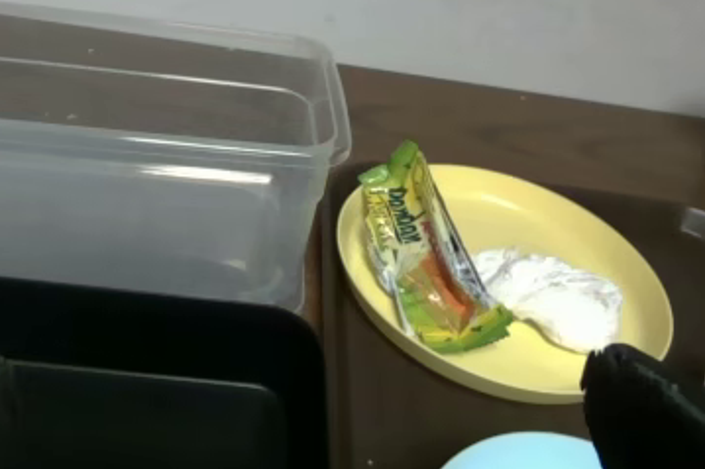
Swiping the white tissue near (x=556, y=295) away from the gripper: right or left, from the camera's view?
right
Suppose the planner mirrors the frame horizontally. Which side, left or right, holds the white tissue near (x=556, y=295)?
left
